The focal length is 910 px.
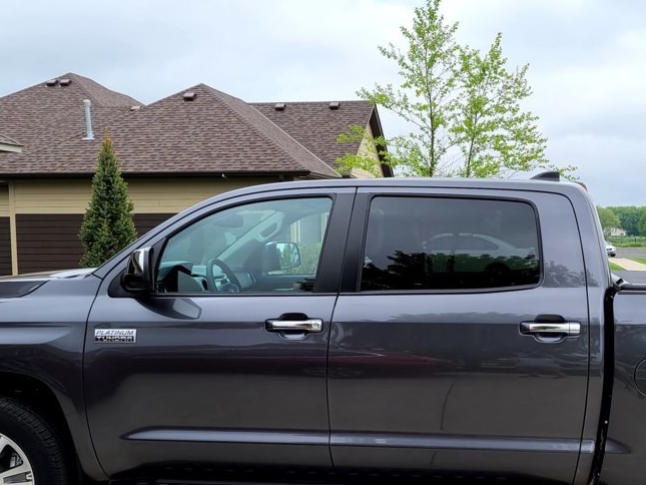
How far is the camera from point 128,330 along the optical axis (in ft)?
15.2

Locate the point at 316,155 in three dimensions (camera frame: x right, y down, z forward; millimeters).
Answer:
(-142, -2650, 28498)

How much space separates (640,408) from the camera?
3.95 m

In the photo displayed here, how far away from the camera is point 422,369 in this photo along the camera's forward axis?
422 cm

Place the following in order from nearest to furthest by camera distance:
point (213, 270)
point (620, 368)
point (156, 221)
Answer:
point (620, 368)
point (213, 270)
point (156, 221)

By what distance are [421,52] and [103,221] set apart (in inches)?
362

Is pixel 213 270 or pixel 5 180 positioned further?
pixel 5 180

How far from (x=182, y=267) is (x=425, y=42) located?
19.7 metres

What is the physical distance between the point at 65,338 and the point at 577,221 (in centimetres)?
261

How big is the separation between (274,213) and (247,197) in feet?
0.52

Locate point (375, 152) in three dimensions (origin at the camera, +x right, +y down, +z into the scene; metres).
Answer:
(1.70, -2.86, 29.38)

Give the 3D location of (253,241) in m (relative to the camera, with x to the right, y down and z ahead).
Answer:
(-0.35, 0.00, 4.79)

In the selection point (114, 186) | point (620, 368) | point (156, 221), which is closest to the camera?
point (620, 368)

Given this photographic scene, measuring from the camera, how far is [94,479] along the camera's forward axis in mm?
4784

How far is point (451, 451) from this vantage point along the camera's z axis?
13.7 ft

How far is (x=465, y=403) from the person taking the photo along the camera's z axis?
4.18 m

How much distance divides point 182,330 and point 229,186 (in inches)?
762

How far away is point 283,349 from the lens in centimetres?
441

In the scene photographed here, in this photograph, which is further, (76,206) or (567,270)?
(76,206)

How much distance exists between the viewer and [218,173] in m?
23.3

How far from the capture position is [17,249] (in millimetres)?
25373

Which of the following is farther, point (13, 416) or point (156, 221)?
point (156, 221)

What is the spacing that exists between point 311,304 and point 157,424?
0.99m
